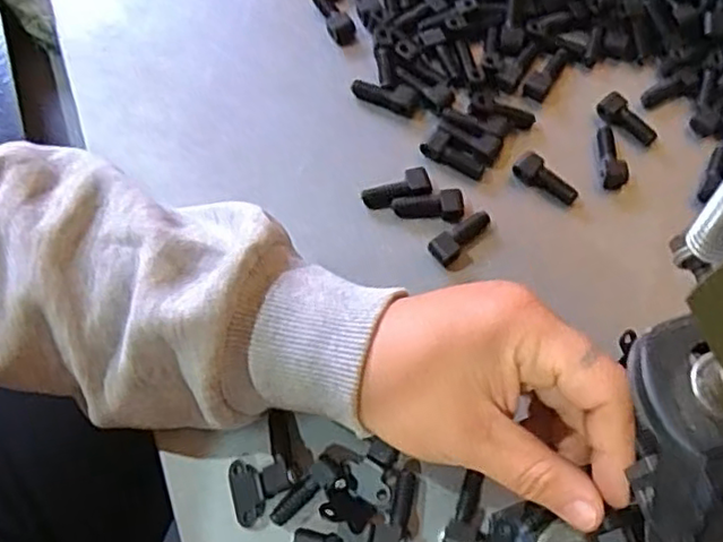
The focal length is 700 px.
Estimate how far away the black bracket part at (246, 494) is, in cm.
30.6
